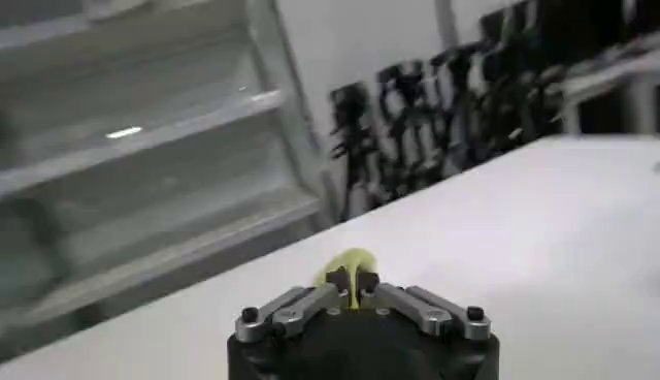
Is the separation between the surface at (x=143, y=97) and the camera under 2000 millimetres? yep
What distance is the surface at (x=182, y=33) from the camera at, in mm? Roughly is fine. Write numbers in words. one thousand one hundred sixty millimetres
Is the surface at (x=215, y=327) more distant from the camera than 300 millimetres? yep
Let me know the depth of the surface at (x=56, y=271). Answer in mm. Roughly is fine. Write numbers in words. one thousand two hundred four millimetres
